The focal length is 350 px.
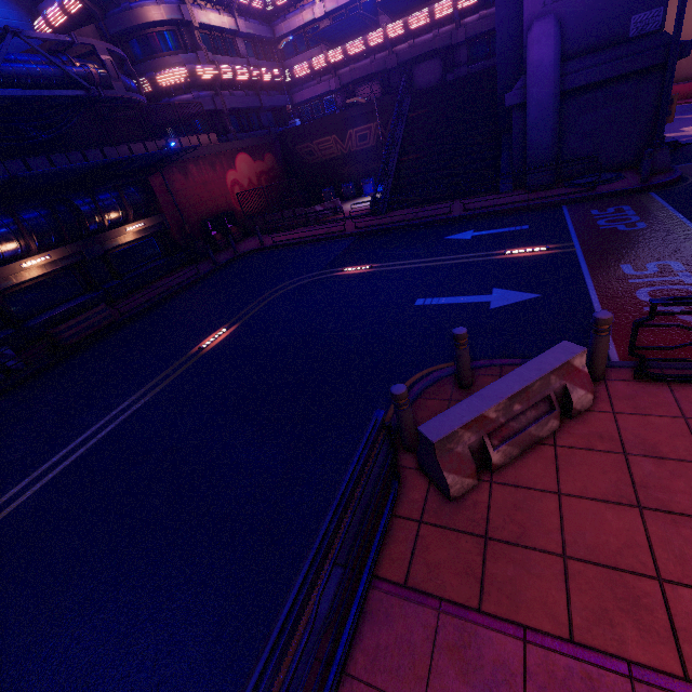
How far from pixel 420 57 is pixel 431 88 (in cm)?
565

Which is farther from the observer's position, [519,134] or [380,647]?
[519,134]

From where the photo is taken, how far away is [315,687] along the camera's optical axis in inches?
106

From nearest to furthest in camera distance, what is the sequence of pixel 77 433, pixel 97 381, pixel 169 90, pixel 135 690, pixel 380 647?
pixel 380 647
pixel 135 690
pixel 77 433
pixel 97 381
pixel 169 90

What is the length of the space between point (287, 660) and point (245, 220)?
2552cm

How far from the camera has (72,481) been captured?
21.2 feet

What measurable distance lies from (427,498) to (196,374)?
687 centimetres

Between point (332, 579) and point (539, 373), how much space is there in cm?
336

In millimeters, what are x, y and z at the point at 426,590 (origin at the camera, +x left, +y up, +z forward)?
(-785, -2387, 3373)

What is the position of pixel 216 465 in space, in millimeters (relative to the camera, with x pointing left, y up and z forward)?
(2195, -2030, 5879)

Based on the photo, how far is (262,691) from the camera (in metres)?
2.06

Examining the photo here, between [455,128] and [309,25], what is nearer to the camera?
[455,128]

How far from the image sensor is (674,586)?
295 cm

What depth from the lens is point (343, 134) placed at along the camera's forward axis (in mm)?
27031

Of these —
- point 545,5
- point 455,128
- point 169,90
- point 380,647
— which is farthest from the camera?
point 169,90

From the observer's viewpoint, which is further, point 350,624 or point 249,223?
point 249,223

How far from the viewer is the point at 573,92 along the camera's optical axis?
1434cm

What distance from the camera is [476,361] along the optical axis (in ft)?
20.4

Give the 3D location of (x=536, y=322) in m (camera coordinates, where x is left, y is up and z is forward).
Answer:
(-3.92, 0.48, 7.11)

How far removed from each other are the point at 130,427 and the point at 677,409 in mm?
9512

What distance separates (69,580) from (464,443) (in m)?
5.55

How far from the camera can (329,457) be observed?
5395mm

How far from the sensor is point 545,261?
949 cm
